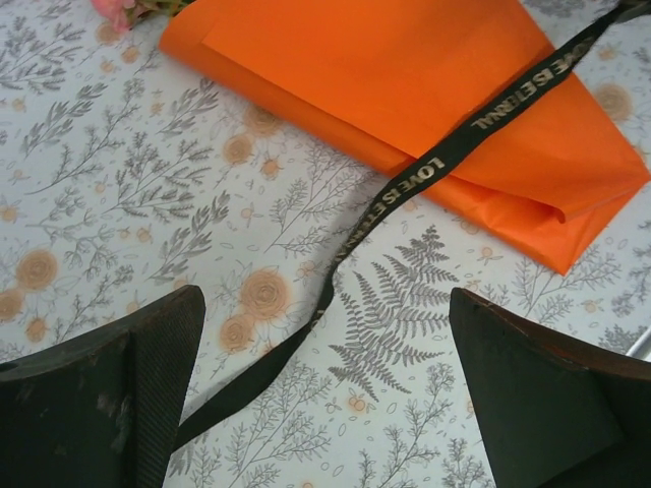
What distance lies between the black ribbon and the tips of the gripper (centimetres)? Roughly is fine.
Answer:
21 centimetres
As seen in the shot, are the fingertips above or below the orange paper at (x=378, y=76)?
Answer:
below
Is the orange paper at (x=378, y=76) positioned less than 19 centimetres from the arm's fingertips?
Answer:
no
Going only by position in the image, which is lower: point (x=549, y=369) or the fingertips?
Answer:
point (x=549, y=369)
